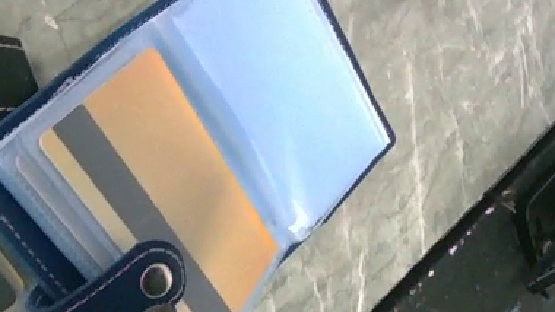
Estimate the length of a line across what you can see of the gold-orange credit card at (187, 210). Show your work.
Actual size: about 8.4 cm
Endpoints: (93, 93), (252, 292)
Apparent size = sqrt((252 - 93)^2 + (292 - 93)^2) = 255 px
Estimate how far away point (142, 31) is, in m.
0.194
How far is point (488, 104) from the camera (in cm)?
34.3
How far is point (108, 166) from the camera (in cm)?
17.7
